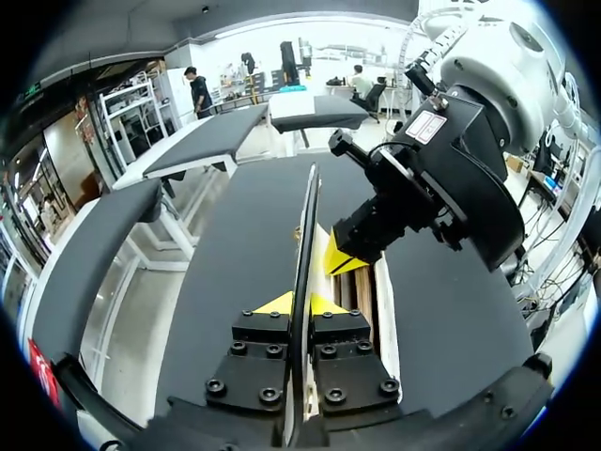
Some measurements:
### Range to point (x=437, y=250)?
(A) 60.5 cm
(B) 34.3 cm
B

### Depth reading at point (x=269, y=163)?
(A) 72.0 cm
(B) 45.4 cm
A

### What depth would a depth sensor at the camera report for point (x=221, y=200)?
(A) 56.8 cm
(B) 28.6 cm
A

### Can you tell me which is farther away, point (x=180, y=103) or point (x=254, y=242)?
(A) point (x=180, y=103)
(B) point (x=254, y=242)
A

